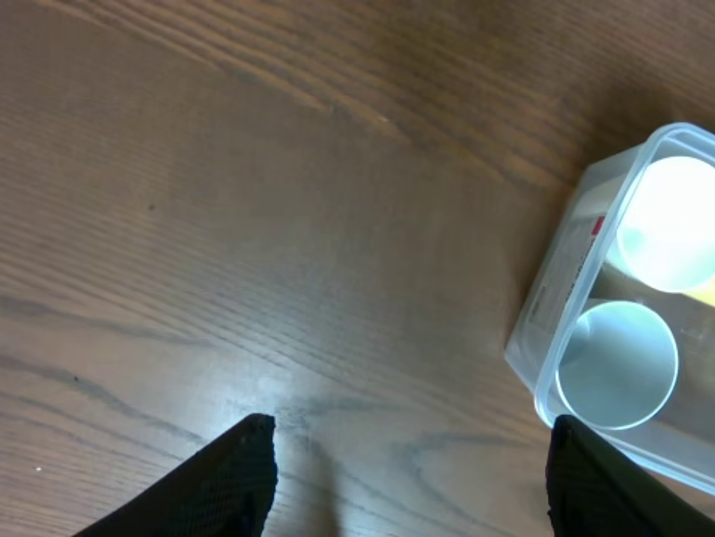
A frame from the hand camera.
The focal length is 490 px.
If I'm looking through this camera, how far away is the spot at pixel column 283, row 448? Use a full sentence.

The camera depth at the spot at pixel column 283, row 448 is 36.2 cm.

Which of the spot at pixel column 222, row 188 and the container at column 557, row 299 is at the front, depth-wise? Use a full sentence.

Looking at the spot at pixel column 222, row 188 and the container at column 557, row 299, the camera sits closer to the container at column 557, row 299.

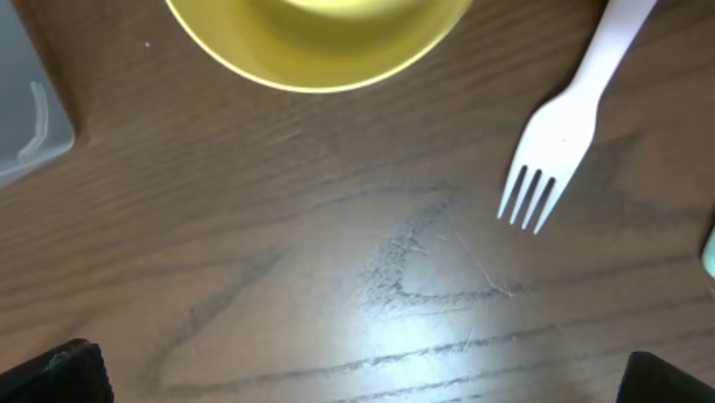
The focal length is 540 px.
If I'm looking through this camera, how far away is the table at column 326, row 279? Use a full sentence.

The camera depth at the table at column 326, row 279 is 25.0 cm.

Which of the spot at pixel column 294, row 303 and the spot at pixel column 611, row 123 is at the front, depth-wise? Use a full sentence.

Looking at the spot at pixel column 294, row 303 and the spot at pixel column 611, row 123, the camera sits closer to the spot at pixel column 611, row 123.

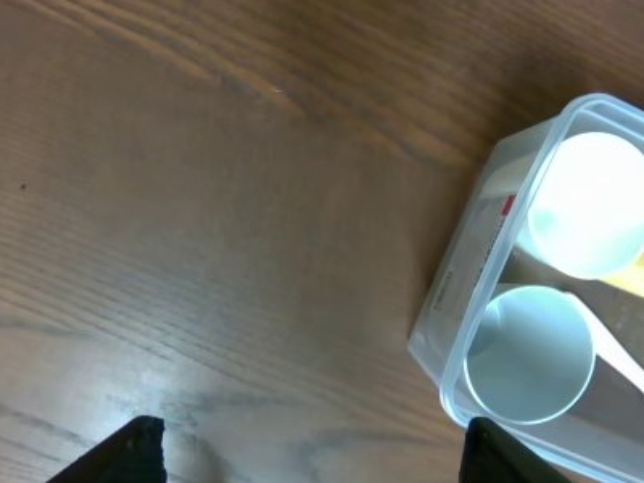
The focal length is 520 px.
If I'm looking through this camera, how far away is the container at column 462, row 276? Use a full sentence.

The camera depth at the container at column 462, row 276 is 30.5 cm.

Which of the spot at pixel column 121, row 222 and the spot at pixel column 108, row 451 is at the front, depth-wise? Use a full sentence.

Looking at the spot at pixel column 121, row 222 and the spot at pixel column 108, row 451, the camera sits closer to the spot at pixel column 108, row 451.

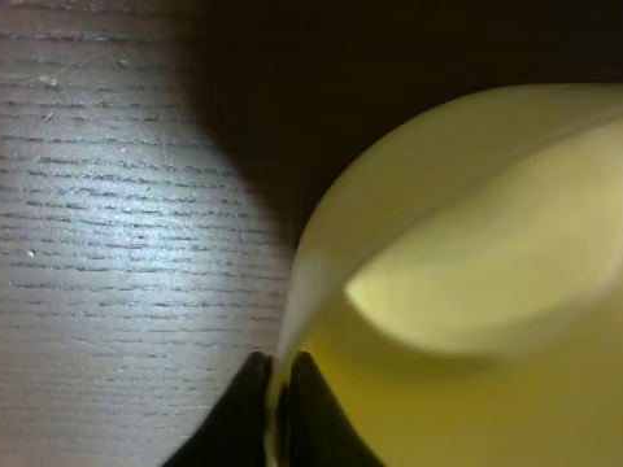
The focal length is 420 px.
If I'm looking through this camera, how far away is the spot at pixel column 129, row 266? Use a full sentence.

The camera depth at the spot at pixel column 129, row 266 is 10.7 cm.

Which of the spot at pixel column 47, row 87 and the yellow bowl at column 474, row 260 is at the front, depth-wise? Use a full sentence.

Looking at the spot at pixel column 47, row 87 and the yellow bowl at column 474, row 260, the camera sits closer to the spot at pixel column 47, row 87.

